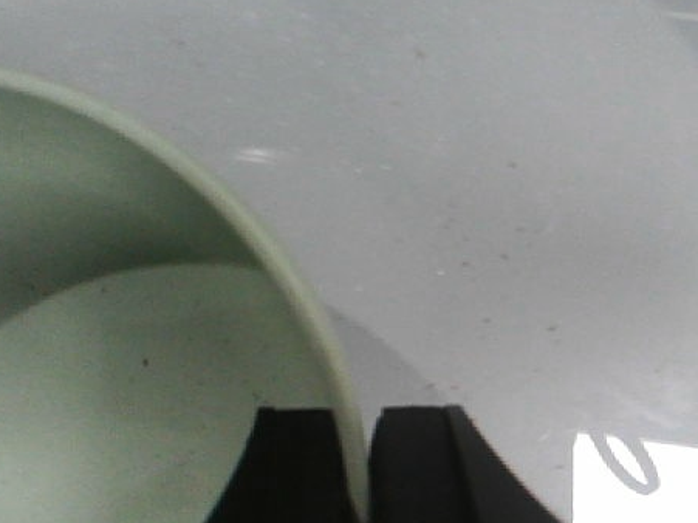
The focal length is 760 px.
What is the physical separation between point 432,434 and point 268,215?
9.8 cm

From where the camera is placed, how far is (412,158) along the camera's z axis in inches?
7.23

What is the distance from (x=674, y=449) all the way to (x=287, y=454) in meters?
0.117

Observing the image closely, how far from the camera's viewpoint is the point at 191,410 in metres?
0.165

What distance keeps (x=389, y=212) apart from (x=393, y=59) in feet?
0.120

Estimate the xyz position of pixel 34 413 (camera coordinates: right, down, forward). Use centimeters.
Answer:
(-6.9, 3.3, 16.8)

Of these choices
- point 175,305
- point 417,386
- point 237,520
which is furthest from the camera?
point 417,386

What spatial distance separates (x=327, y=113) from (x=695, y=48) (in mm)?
85

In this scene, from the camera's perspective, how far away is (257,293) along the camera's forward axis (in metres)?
0.164

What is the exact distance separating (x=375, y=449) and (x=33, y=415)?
0.321 ft

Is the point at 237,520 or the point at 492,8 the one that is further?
the point at 492,8

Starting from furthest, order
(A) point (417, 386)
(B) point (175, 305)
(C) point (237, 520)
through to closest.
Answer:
1. (A) point (417, 386)
2. (B) point (175, 305)
3. (C) point (237, 520)

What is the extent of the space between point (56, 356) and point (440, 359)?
0.089 metres

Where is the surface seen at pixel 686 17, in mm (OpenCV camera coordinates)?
(75, -54, 172)

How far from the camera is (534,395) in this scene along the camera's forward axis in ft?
0.602

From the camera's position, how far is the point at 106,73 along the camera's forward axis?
0.195 metres

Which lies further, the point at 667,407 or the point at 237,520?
the point at 667,407

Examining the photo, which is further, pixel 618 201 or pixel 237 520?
pixel 618 201

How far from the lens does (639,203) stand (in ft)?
0.578

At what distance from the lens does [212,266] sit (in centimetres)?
16.4

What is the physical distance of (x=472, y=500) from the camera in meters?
0.087

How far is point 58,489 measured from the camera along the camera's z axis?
0.166 m

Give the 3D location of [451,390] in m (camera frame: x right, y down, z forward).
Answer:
(0.025, 0.032, 0.186)
